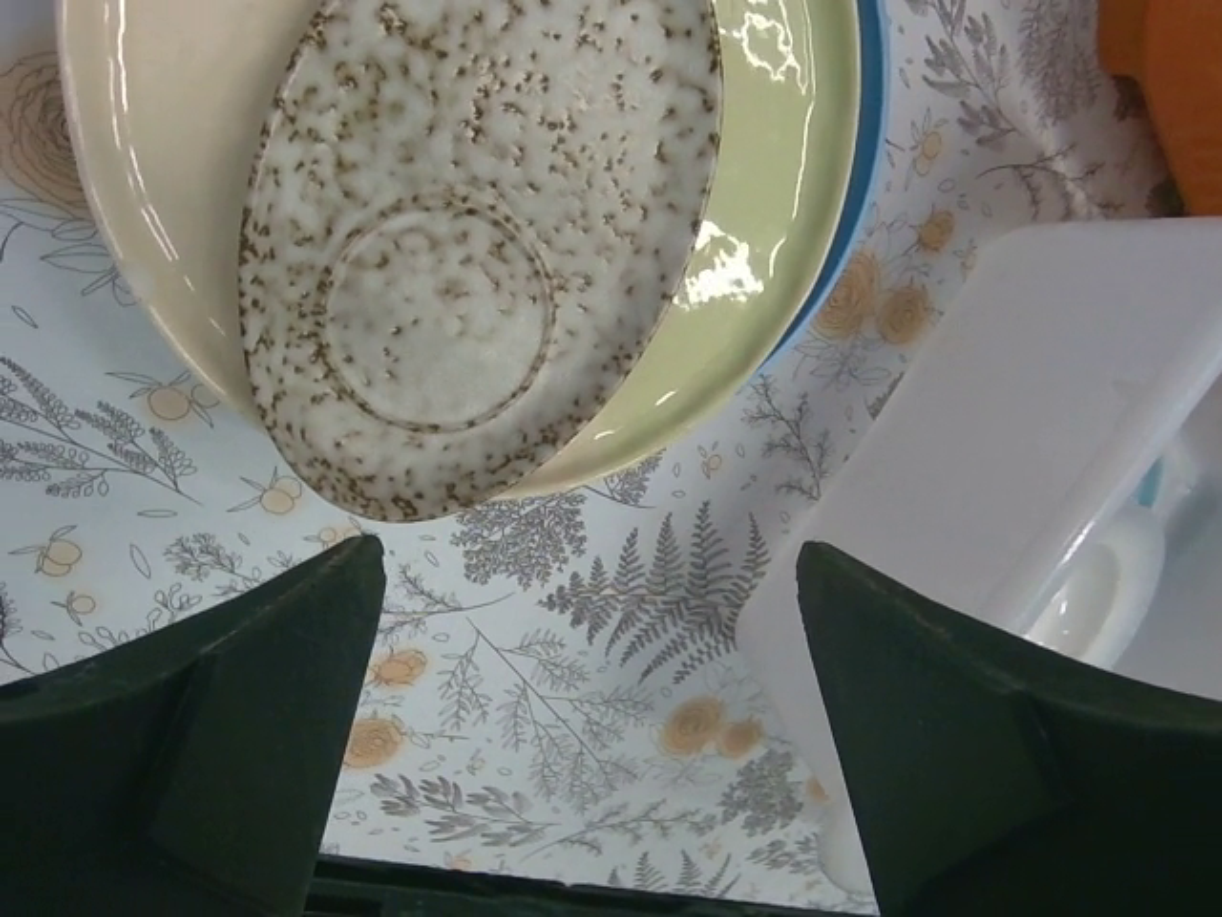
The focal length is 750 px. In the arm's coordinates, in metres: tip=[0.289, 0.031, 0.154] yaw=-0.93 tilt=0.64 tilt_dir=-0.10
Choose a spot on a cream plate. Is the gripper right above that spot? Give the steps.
Cream plate: pixel (172, 81)
Going straight down, the gripper lands at: (456, 415)
Gap right in the image ≈ -0.058 m
Gap up in the image ≈ 0.087 m
Image right, in the arm's axes = (cos(yaw), sin(yaw)) = (cos(-0.93), sin(-0.93)) = (0.598, -0.802)
Image up, in the arm's axes = (-sin(yaw), cos(yaw)) = (0.802, 0.598)
Move = gap right × image right + gap up × image up = -0.058 × (0.598, -0.802) + 0.087 × (0.802, 0.598) = (0.035, 0.099) m
New position = tip + move = (0.289, 0.031) + (0.035, 0.099) = (0.324, 0.130) m
Length of the move = √(0.035² + 0.099²) = 0.105 m
Lined up (within 0.02 m)? 0.105 ≥ 0.02, so no
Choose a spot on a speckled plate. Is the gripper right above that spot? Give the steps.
Speckled plate: pixel (482, 182)
Going straight down, the gripper lands at: (456, 415)
Gap right in the image ≈ 0.010 m
Gap up in the image ≈ 0.065 m
Image right, in the arm's axes = (cos(yaw), sin(yaw)) = (cos(-0.93), sin(-0.93)) = (0.598, -0.802)
Image up, in the arm's axes = (-sin(yaw), cos(yaw)) = (0.802, 0.598)
Move = gap right × image right + gap up × image up = 0.010 × (0.598, -0.802) + 0.065 × (0.802, 0.598) = (0.058, 0.031) m
New position = tip + move = (0.289, 0.031) + (0.058, 0.031) = (0.347, 0.062) m
Length of the move = √(0.058² + 0.031²) = 0.066 m
Lined up (within 0.02 m)? 0.066 ≥ 0.02, so no
